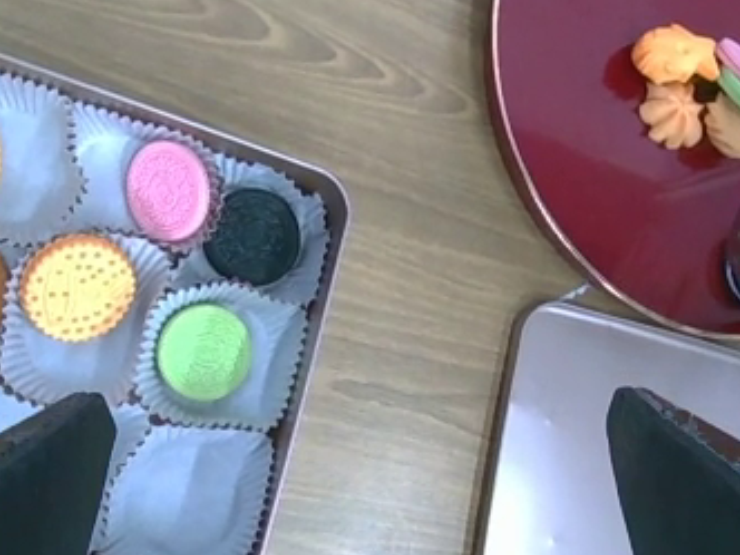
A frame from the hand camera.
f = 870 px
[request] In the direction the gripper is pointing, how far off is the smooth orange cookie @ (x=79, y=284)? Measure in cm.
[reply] 16.0 cm.
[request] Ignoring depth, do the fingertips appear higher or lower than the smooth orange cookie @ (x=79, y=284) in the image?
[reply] Lower.
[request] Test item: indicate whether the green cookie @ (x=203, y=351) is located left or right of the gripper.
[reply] Left.
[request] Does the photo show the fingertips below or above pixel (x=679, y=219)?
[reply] Below.
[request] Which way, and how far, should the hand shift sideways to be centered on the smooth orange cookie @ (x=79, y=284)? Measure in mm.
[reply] Left: 119 mm.
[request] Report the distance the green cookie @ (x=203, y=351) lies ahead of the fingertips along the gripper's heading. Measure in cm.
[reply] 15.4 cm.
